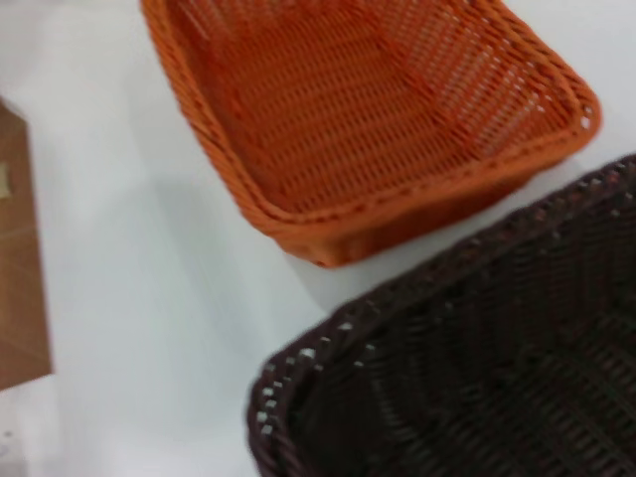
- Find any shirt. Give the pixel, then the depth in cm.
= shirt not found
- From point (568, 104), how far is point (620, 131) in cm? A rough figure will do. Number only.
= 13
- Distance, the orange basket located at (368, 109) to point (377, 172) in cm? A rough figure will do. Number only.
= 6
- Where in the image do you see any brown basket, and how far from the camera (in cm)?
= (477, 368), 31 cm
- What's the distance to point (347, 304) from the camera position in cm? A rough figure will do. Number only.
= 26
